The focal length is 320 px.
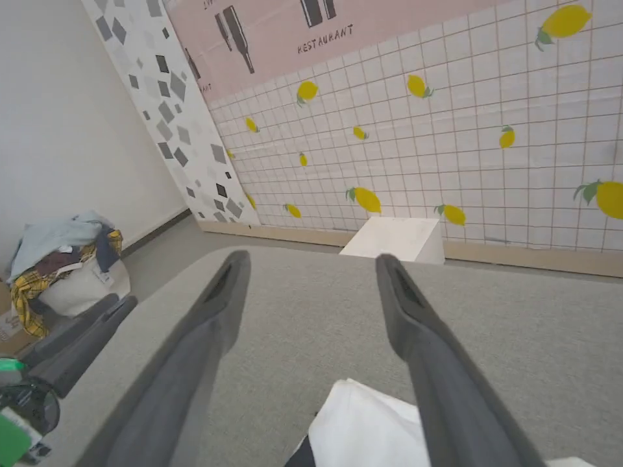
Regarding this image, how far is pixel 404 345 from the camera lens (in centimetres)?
8.4

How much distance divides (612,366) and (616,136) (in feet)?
1.932

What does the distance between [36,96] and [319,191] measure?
4.747 ft

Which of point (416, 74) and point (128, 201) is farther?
point (128, 201)

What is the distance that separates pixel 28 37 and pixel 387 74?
1.677 metres

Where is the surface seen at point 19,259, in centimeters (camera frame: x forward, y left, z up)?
(128.0, 123.3, -10.9)

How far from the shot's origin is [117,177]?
5.689ft

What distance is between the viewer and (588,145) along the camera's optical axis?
2.106 ft

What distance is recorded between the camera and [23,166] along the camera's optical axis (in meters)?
1.431

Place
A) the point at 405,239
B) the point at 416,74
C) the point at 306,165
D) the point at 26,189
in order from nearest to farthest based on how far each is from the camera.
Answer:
the point at 416,74
the point at 405,239
the point at 306,165
the point at 26,189

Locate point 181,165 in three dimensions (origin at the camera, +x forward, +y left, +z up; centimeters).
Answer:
(158.7, 65.3, 34.4)

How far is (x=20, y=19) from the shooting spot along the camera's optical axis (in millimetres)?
1336

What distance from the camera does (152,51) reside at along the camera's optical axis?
1240 millimetres

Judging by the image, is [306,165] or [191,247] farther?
[191,247]

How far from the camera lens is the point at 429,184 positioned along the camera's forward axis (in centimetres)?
88.9

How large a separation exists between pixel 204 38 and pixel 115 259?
1025mm

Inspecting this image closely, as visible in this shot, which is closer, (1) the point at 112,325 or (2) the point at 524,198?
(1) the point at 112,325

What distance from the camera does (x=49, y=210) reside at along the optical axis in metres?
1.526

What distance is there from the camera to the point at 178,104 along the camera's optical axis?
1.329 meters

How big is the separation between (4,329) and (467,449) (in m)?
1.820

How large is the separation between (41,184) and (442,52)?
1.793m

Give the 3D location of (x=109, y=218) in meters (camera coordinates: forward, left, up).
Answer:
(1.734, 1.119, 0.084)

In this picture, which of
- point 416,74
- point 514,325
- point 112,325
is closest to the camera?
point 112,325
